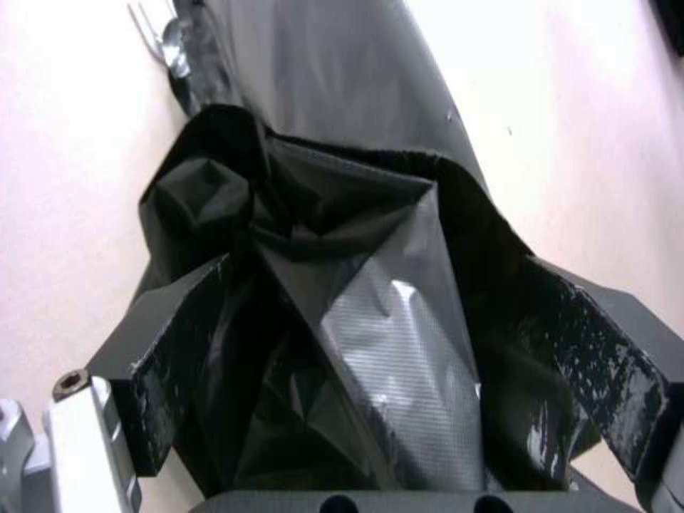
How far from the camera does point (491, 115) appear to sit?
1.758 feet

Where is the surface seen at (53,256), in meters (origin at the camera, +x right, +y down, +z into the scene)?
(-0.202, 0.000, 0.238)

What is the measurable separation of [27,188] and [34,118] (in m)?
0.040

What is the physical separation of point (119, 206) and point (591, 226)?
0.722 metres

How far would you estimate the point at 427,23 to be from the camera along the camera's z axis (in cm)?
48.0

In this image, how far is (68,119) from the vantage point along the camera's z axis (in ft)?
0.838

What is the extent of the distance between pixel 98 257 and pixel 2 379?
0.076 m

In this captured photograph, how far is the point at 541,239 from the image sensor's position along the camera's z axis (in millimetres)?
547

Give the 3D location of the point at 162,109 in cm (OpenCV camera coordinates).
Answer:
(-15.2, -9.2, 28.8)

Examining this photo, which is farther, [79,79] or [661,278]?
[661,278]

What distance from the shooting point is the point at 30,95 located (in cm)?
24.6

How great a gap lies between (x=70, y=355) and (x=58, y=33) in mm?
182

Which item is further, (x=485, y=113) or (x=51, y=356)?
(x=485, y=113)

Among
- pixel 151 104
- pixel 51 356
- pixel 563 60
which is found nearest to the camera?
pixel 51 356

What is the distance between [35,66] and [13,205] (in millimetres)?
81

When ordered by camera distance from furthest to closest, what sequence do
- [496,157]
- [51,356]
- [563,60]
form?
[563,60], [496,157], [51,356]

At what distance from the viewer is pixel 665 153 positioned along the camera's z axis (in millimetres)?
883

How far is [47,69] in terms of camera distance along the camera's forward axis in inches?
10.00

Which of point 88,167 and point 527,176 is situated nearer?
point 88,167

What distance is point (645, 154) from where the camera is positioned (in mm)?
816

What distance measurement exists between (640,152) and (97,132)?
1.032 meters

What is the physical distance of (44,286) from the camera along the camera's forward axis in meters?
0.232

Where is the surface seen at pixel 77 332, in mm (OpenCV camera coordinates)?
(-185, 39, 237)
